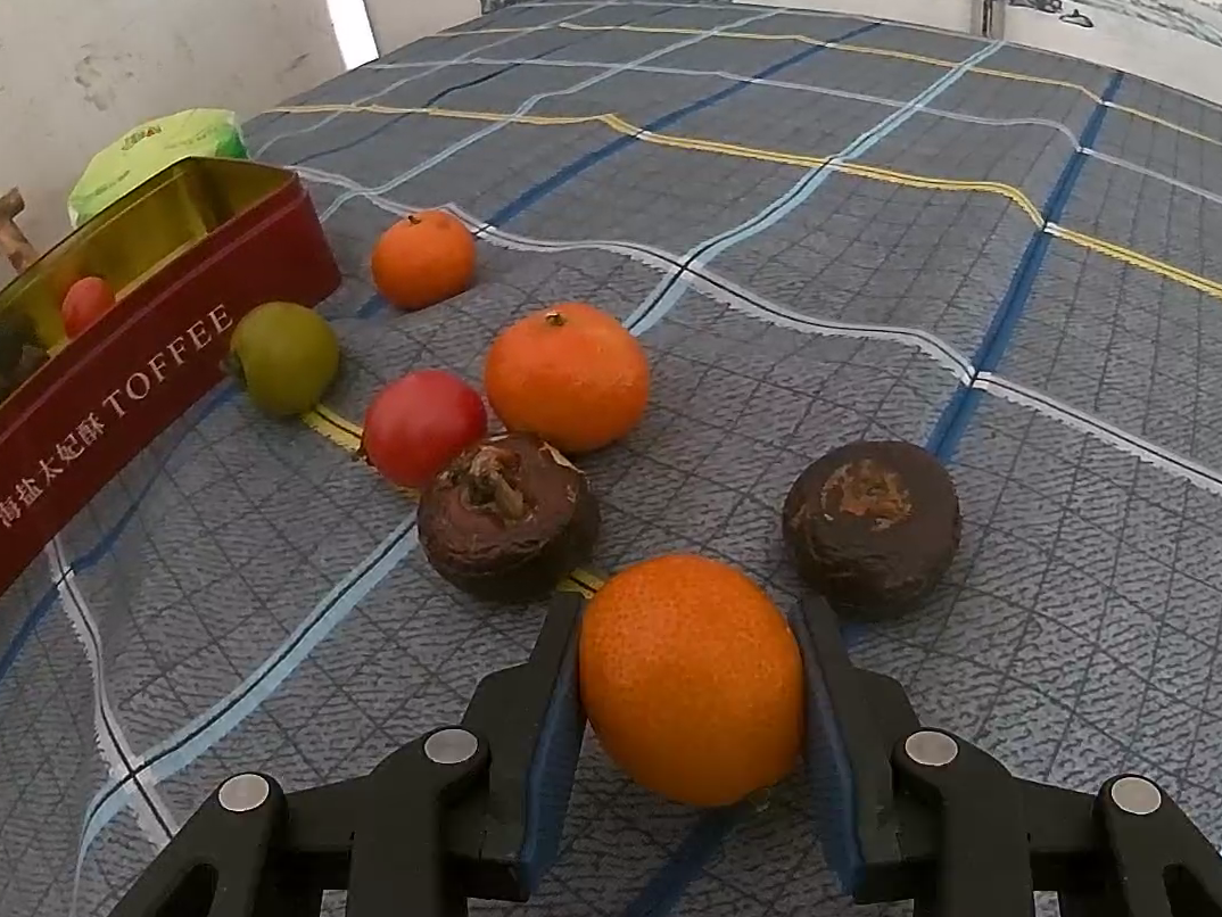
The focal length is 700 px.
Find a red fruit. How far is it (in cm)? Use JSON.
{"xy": [421, 418], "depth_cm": 15.9}
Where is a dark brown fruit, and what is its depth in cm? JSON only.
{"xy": [869, 515], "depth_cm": 13.2}
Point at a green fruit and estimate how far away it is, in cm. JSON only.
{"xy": [282, 352], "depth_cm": 18.7}
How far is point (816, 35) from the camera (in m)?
0.480
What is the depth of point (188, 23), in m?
0.771
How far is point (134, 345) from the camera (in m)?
0.189
